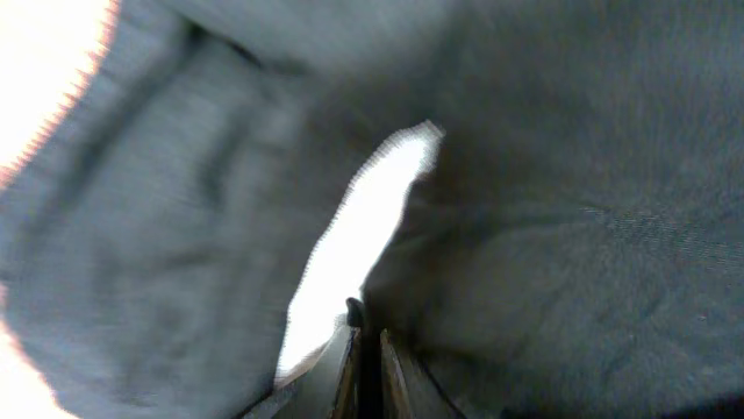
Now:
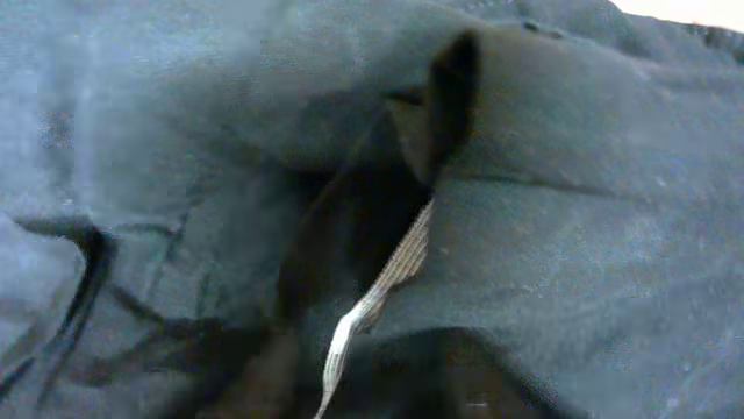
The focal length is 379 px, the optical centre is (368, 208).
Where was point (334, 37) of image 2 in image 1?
out of view
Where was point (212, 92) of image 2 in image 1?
out of view
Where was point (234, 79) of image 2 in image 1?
out of view
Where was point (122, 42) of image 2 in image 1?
out of view
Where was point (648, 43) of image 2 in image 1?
out of view
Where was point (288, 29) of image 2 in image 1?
out of view
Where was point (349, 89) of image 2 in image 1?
out of view
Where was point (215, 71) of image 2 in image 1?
out of view
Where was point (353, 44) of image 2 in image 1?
out of view
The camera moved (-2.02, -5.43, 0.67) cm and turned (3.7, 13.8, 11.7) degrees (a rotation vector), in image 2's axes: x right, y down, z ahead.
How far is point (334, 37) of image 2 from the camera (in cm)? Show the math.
Match in image 1: out of view, so can't triangulate
Depth ≈ 11.0 cm
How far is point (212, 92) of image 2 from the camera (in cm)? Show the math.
Match in image 1: out of view, so can't triangulate
Depth ≈ 10.7 cm
